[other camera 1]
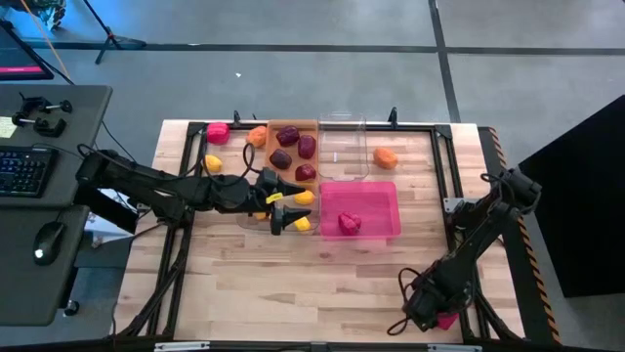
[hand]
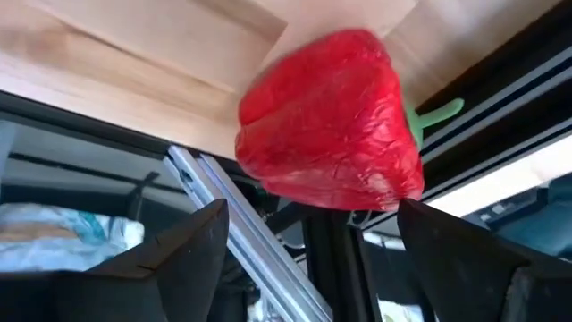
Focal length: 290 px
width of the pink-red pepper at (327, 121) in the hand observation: 71 millimeters.
